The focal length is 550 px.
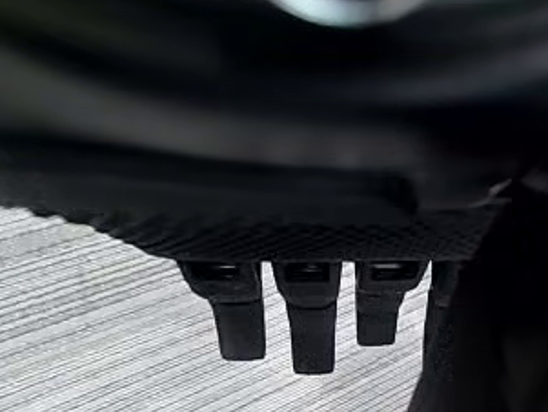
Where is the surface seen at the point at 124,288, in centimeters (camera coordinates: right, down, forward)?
(-16.6, 9.5, 64.8)

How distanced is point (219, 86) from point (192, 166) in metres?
0.012

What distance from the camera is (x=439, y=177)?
6.2 centimetres

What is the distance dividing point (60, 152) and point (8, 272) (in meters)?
0.630

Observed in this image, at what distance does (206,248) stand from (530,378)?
56 millimetres

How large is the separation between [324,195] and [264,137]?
11 mm

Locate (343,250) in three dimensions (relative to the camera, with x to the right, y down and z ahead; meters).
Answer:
(0.011, 0.007, 0.091)

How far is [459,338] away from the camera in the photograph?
0.069 meters

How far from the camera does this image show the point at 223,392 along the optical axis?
611 millimetres

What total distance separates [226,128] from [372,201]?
0.75 inches

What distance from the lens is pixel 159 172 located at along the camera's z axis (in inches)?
2.64

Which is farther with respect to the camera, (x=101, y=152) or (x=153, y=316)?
(x=153, y=316)

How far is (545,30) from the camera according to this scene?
0.049m

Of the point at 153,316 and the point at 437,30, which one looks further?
the point at 153,316

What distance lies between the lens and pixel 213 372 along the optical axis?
24.39 inches

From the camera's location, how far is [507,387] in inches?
2.24

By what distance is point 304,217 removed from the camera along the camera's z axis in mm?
74

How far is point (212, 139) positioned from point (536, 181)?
0.119 feet

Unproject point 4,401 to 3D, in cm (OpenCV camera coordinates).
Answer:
(-26.9, 19.8, 57.7)

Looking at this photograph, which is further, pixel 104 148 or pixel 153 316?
pixel 153 316

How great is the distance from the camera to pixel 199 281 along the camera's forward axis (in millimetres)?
135
